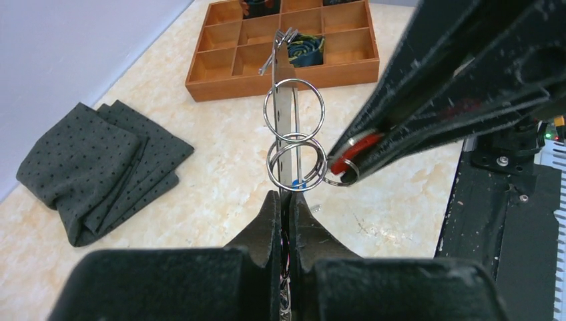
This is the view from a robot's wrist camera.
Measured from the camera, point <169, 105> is fifty-eight centimetres away.
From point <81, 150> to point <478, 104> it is fifty-seven centimetres.
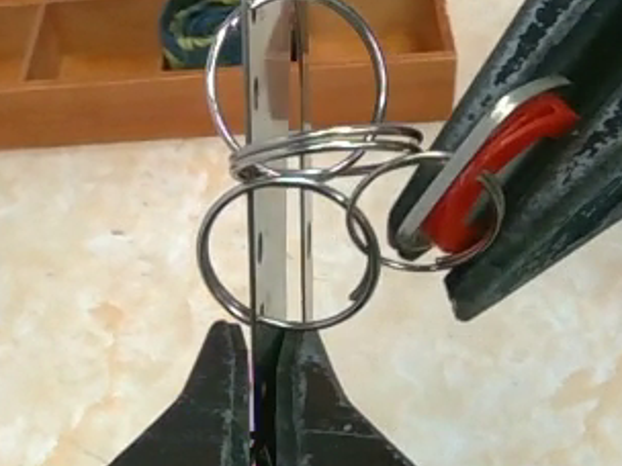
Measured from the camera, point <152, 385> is forty-four centimetres away.
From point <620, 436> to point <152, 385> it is twenty-two centimetres.
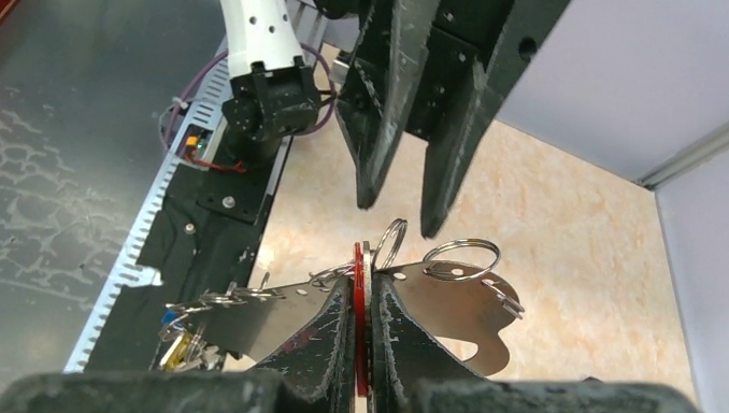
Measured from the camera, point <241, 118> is forty-eight centimetres away.
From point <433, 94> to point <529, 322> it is fifty-one centimetres.
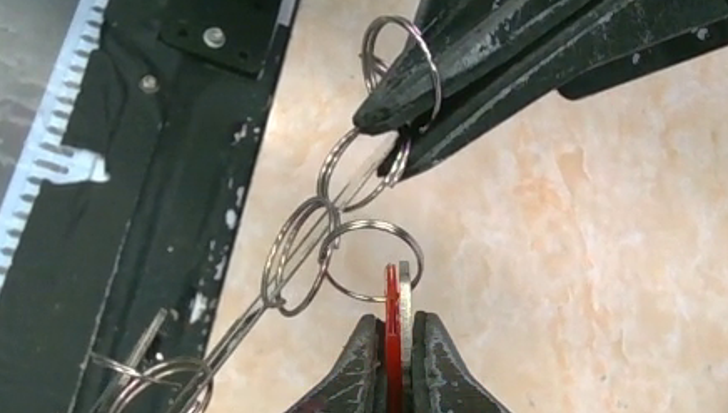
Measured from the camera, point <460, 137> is fourteen centimetres away.
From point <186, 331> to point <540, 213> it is twenty-eight centimetres.
